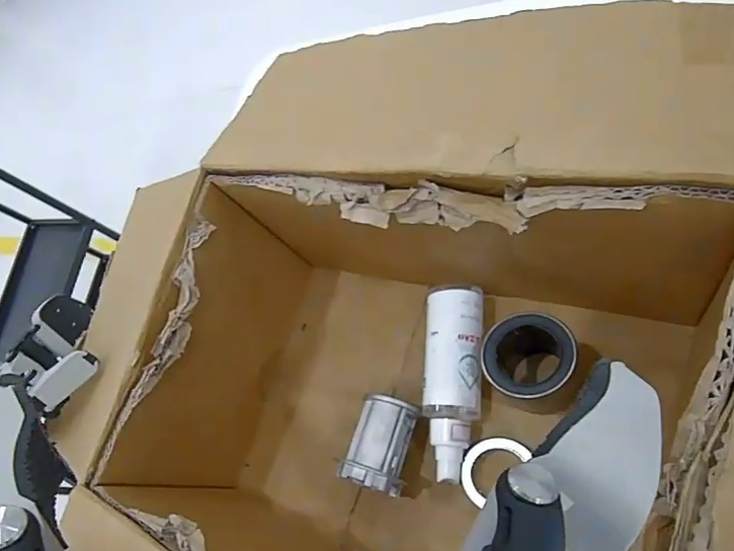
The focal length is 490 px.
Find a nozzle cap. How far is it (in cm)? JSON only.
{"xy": [450, 449], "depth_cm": 32.9}
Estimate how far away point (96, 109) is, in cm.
221.9
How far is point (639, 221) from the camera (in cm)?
20.3
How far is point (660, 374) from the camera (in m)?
0.295
